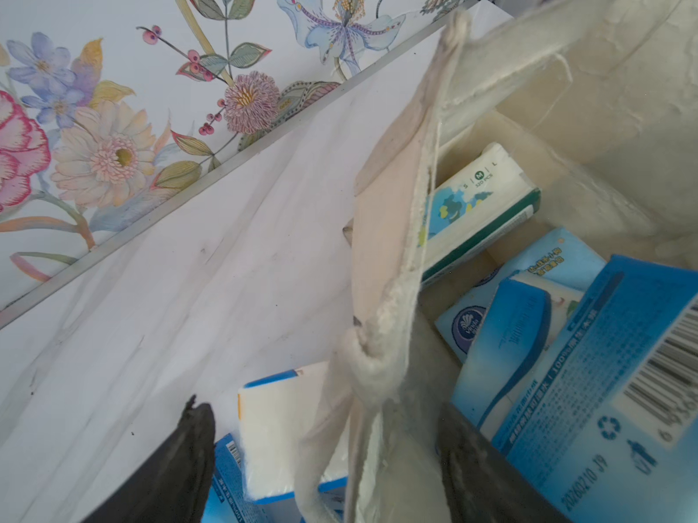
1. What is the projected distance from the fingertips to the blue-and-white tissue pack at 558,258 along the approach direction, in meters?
0.138 m.
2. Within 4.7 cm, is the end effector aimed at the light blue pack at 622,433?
No.
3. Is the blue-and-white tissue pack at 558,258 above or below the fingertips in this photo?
Above.
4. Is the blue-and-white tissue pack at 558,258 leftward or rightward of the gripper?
Right.
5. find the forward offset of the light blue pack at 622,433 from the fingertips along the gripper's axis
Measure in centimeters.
0.6 cm.
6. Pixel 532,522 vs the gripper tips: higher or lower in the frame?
Lower.
